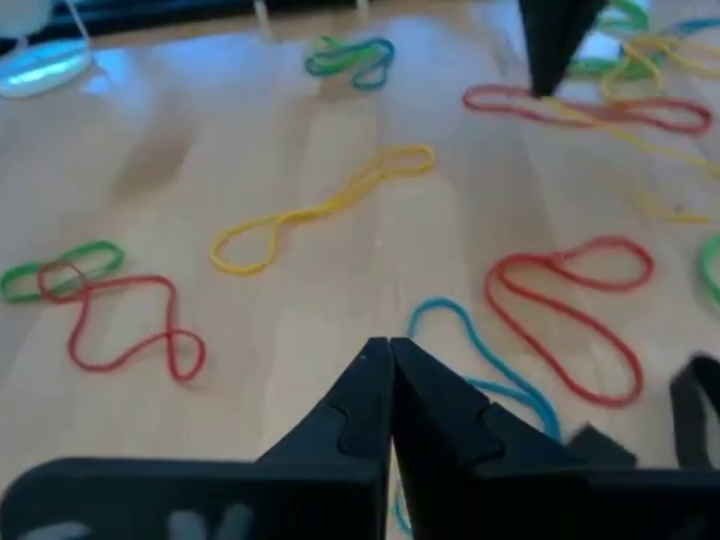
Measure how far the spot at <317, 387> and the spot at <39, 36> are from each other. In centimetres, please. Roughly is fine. Close to 58 cm.
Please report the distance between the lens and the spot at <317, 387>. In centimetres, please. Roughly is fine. I'd estimate 21 cm.
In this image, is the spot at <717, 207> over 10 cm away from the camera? yes
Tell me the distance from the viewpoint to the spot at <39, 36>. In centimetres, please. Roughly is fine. I'd estimate 54 cm.
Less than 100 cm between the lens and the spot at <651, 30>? yes
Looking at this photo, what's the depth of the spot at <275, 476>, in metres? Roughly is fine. The depth is 0.03 m.
